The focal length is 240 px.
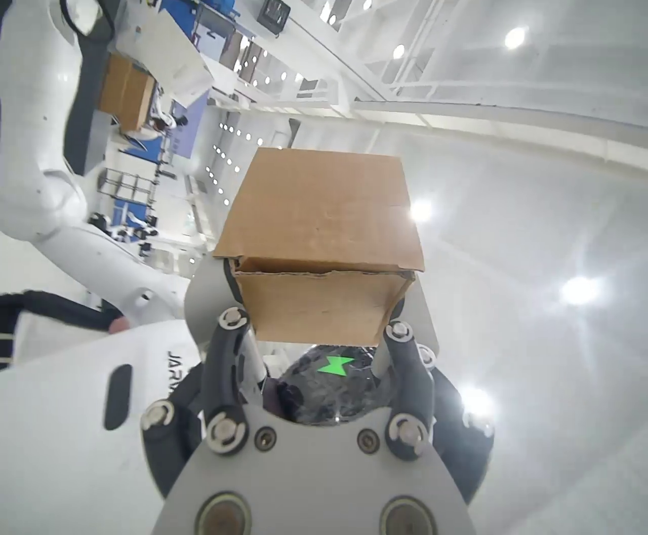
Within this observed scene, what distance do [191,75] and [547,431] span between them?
4535mm

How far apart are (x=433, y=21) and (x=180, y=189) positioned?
990.7 centimetres

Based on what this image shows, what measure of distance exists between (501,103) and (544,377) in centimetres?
564.8

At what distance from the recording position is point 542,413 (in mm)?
2716

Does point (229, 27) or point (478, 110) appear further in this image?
point (229, 27)

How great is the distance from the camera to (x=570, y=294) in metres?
3.51

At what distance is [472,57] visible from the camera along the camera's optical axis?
579.5cm

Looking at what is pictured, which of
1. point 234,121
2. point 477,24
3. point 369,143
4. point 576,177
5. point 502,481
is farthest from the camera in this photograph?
point 234,121

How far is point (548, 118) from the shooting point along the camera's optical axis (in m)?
3.69

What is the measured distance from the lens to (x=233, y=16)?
18.515ft

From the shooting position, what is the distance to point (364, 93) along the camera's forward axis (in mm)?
8229

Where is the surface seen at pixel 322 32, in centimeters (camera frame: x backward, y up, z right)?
(-662.7, 690.2, 19.3)

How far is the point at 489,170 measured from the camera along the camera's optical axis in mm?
4888

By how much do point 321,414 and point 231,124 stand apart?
12.56 metres

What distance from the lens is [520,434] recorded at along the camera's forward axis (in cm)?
284.5

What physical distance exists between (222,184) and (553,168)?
1053.1cm

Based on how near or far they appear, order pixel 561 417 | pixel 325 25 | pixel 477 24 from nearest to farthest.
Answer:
pixel 561 417 → pixel 477 24 → pixel 325 25

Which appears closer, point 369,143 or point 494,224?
point 494,224

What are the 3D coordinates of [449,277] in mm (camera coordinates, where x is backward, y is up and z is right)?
(-5209, -139, 2911)

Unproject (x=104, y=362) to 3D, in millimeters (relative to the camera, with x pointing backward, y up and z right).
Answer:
(-254, -101, -234)

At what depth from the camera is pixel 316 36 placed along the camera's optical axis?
664.2cm

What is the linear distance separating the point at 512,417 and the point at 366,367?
4.05 m
